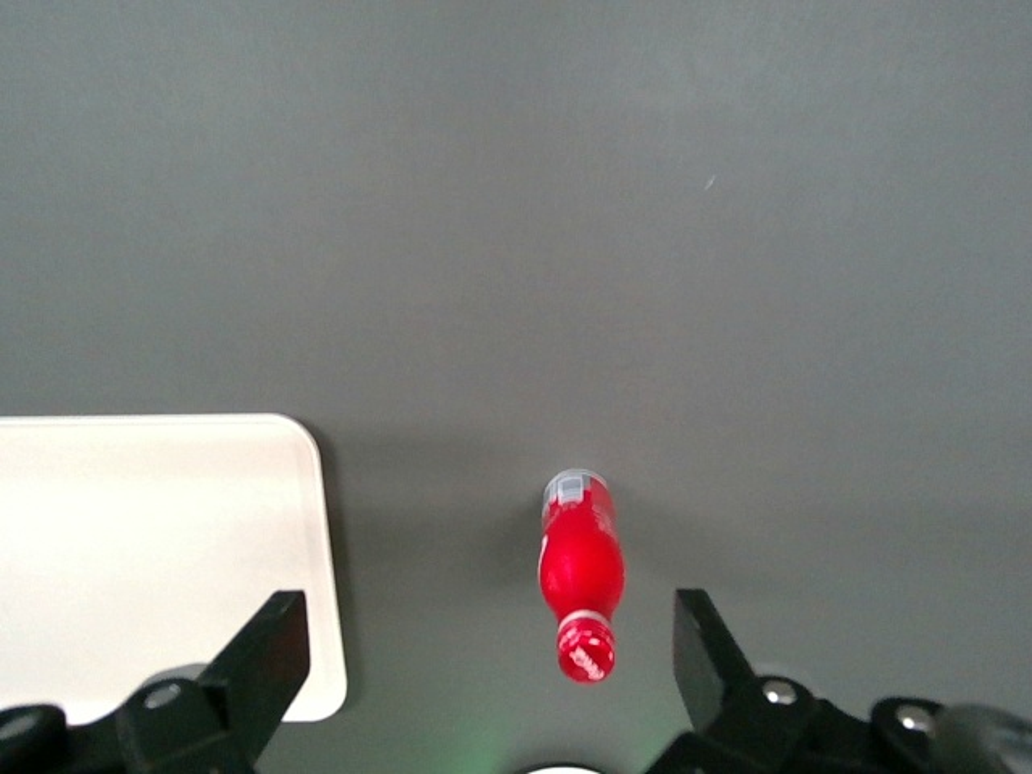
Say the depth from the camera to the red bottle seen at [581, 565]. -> 34.5 cm
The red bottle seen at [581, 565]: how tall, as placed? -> 18.0 cm
